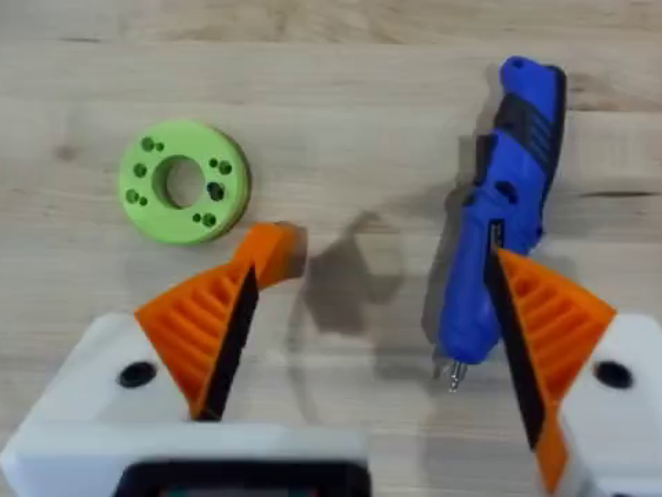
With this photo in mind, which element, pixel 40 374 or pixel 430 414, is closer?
pixel 430 414

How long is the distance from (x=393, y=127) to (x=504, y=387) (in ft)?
0.671

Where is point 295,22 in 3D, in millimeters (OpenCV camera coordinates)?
(-25, -165, 368)

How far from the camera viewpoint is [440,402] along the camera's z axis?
36.5cm

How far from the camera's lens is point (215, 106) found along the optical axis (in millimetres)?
376

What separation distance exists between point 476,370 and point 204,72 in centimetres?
29.6

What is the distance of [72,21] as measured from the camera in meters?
0.386

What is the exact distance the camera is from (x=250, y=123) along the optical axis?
0.373 m

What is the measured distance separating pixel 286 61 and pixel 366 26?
63 mm

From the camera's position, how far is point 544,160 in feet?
1.041

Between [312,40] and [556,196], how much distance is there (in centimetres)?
21.0

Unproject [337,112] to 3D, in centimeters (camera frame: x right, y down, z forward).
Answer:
(0.5, -9.9, 36.6)

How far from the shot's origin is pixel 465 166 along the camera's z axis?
358 millimetres

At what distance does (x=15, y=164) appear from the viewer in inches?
15.50

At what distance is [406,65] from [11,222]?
31.8cm

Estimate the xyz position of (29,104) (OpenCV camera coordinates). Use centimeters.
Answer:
(-22.6, -10.9, 39.1)

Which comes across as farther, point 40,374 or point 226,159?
point 40,374

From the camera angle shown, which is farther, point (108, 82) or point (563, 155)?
point (108, 82)

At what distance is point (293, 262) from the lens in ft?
1.219

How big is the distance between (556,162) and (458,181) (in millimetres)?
67

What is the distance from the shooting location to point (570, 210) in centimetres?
35.1
